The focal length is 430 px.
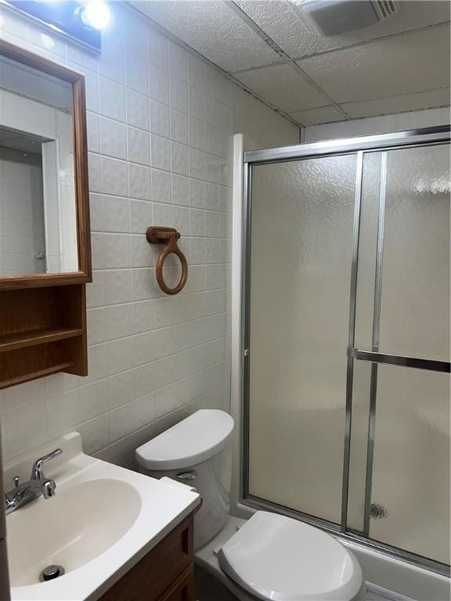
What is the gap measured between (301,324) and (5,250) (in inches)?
54.3

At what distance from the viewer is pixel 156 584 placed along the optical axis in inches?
42.1

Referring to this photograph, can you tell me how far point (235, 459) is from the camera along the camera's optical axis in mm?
2275

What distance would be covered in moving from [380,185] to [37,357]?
146 cm

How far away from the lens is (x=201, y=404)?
198cm

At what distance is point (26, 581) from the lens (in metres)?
1.04

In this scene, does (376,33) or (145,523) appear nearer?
(145,523)

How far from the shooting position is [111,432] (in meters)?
1.49

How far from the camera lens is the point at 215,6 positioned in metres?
1.40

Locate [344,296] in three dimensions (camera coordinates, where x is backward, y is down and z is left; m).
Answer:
(-1.92, -0.02, -0.53)

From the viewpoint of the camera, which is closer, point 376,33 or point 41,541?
point 41,541

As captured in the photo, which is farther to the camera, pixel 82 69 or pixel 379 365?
pixel 379 365

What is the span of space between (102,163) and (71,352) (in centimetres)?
61

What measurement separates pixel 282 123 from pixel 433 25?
1092mm

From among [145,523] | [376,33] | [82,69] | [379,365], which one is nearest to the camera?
[145,523]

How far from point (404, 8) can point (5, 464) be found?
73.6 inches

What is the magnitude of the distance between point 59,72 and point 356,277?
1354 mm

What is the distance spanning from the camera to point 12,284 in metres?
1.02

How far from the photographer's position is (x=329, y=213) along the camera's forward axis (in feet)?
6.33

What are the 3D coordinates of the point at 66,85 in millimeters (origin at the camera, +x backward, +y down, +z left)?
(-1174, -592, 437)

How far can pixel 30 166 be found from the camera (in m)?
1.12

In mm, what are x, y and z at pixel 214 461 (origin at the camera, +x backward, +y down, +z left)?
(-1551, 586, 41)

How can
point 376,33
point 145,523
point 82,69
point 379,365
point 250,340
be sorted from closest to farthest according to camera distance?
point 145,523, point 82,69, point 376,33, point 379,365, point 250,340
